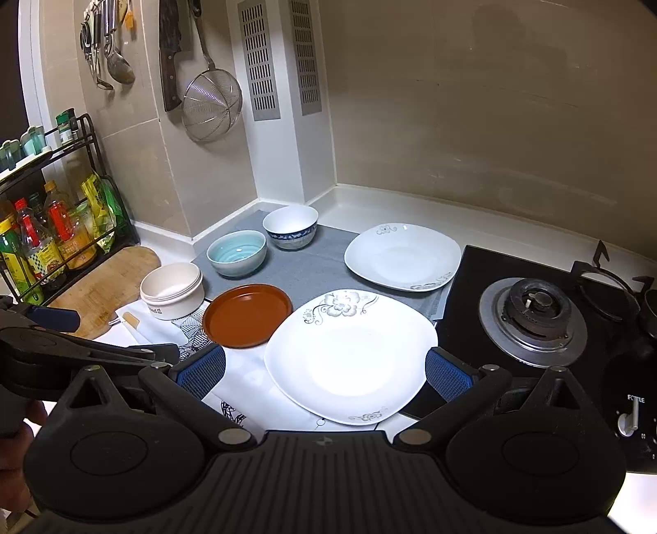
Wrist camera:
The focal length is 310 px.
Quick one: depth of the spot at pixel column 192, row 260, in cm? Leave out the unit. 63.1
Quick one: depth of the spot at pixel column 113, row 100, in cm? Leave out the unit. 46.2
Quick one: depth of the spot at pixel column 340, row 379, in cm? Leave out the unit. 34.5
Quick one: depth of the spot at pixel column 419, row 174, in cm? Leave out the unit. 62.3
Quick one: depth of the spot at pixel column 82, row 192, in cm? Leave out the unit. 57.2
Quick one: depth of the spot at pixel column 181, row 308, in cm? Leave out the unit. 45.7
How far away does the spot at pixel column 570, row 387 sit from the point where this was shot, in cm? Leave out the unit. 6.5
